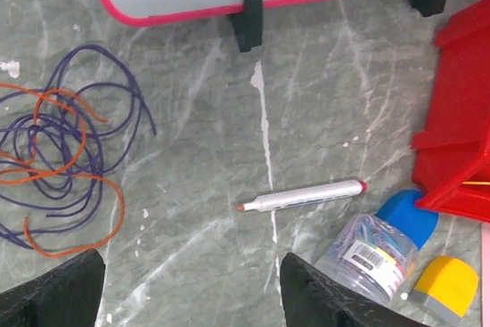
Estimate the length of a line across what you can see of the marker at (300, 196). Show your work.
Physical size ≈ 11.1 cm
Endpoints: (236, 208), (367, 185)
Apparent size = √((367 - 236)² + (208 - 185)²) = 133 px
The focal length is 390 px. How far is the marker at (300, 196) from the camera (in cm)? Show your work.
Distance = focal length × physical size / apparent size = 390 × 11.1 / 133 = 32.5 cm
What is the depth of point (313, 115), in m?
0.312
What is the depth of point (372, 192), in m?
0.328
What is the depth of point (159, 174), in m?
0.289
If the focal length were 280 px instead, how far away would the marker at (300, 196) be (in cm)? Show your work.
Distance = focal length × physical size / apparent size = 280 × 11.1 / 133 = 23.4 cm
